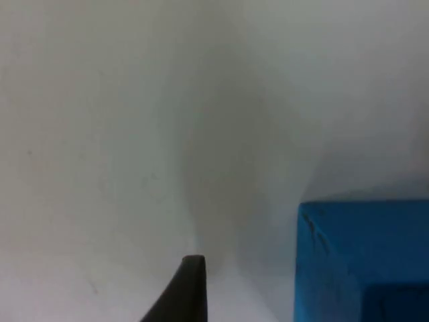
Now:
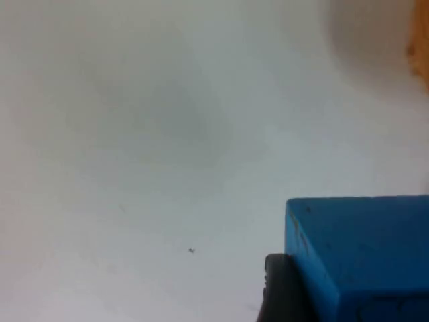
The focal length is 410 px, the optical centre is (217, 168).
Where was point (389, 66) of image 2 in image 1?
out of view
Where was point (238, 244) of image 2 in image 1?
out of view
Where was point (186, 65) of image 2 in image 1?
[284, 32]
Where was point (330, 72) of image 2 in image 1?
out of view
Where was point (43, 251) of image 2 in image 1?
out of view
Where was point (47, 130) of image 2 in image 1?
out of view
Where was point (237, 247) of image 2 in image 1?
out of view
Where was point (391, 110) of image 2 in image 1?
out of view
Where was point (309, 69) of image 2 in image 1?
out of view
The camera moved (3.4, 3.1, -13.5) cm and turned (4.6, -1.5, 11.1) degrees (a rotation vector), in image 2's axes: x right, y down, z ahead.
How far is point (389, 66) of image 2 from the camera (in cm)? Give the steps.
Match in image 1: out of view, so can't triangulate
Depth ≈ 26.7 cm
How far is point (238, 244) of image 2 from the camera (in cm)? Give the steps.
Match in image 1: out of view, so can't triangulate
Depth ≈ 27.6 cm
